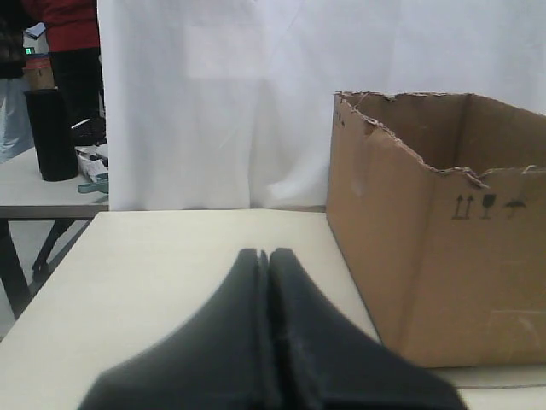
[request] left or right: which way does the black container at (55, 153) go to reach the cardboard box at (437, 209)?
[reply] Right.
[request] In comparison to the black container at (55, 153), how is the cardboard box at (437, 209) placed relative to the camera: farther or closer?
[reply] Closer.
